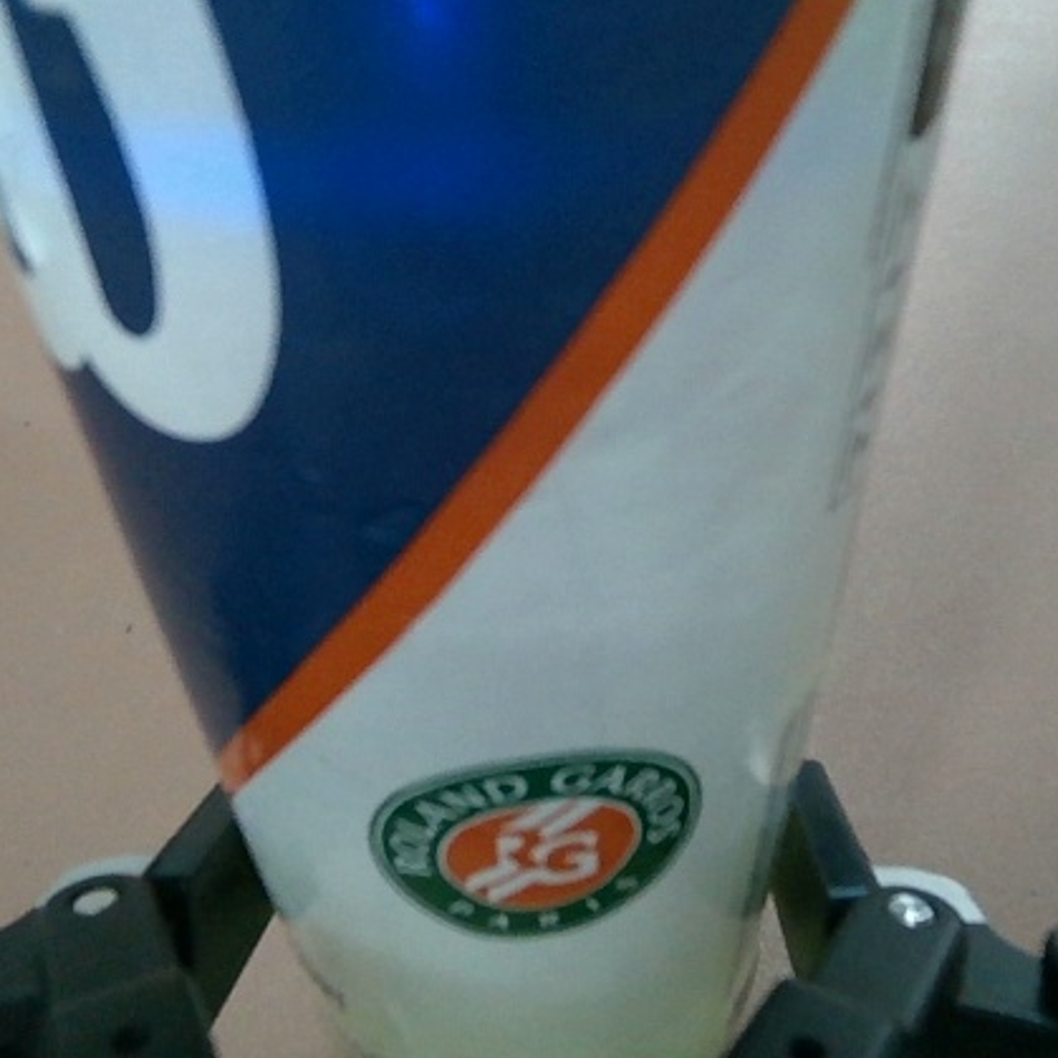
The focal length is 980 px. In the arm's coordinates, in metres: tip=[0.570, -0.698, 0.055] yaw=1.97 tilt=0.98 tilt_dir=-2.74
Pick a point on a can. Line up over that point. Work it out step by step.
Can: pixel (460, 198)
Spot straight below the gripper: (550, 986)
Error right in the image ~ 0.005 m, after correcting for the viewing angle (in raw pixels, the point is left of the landing spot)
Error up in the image ~ -0.031 m, after correcting for the viewing angle (in raw pixels, the point is above the landing spot)
Image right, in the arm's axes = (cos(yaw), sin(yaw)) = (cos(1.97), sin(1.97)) = (-0.389, 0.921)
Image up, in the arm's axes = (-sin(yaw), cos(yaw)) = (-0.921, -0.389)
Move = error right * image right + error up * image up = 0.005 * (-0.389, 0.921) + (-0.031) * (-0.921, -0.389) = (0.027, 0.017) m
New position = tip + move = (0.570, -0.698) + (0.027, 0.017) = (0.597, -0.681) m
Length of the move = sqrt(0.027**2 + 0.017**2) = 0.032 m
Lined up to begin with (within 0.02 m)? 0.032 >= 0.02, so no
